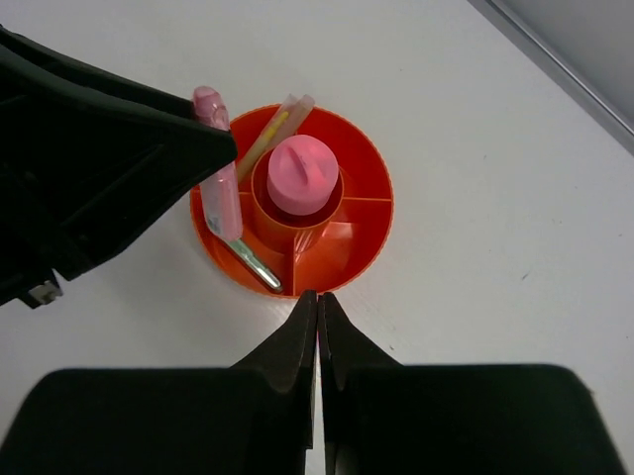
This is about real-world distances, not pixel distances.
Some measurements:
- spatial distance point column 152, row 39 to point column 380, row 72: 24.0 cm
- depth reading for point column 236, row 127: 29.2 cm
- farther of point column 152, row 39 and point column 225, row 124: point column 152, row 39
